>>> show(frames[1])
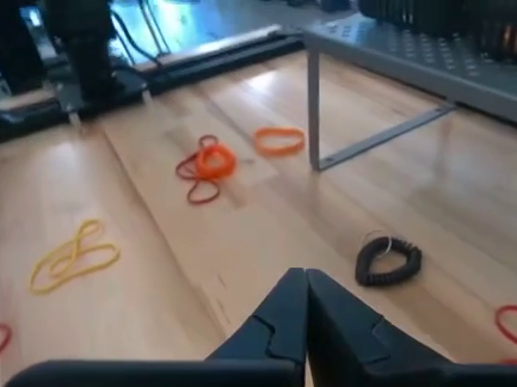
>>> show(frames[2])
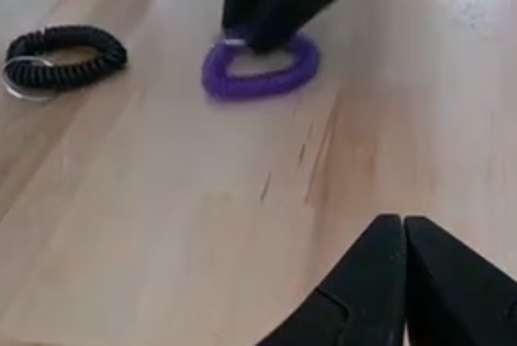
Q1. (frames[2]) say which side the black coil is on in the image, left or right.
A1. Left

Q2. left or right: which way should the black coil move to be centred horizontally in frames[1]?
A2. Left

